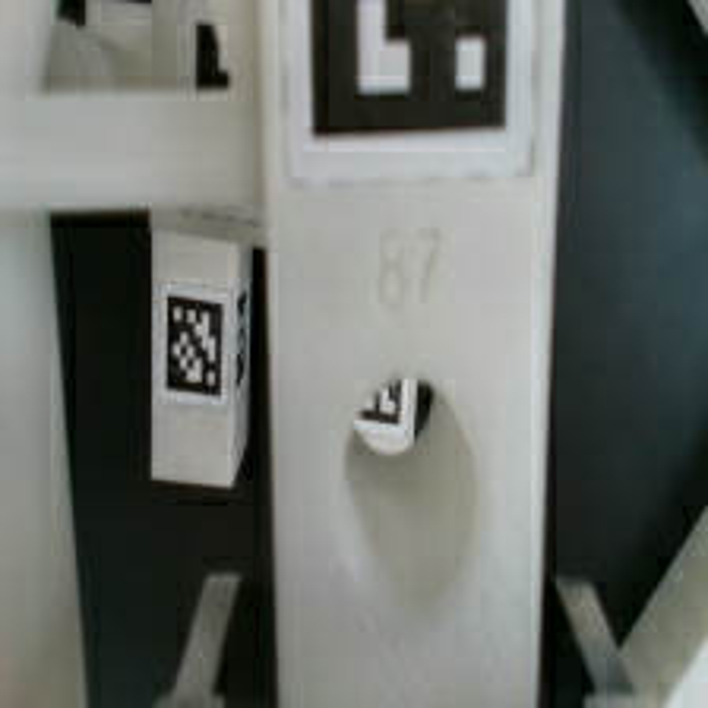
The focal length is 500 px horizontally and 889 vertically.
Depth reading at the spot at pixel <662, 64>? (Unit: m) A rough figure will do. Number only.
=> 0.20
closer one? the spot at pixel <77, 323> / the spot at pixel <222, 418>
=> spot at pixel <222, 418>
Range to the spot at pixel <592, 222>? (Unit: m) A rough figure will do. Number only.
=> 0.21
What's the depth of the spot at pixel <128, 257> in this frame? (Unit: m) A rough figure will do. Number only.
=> 0.21
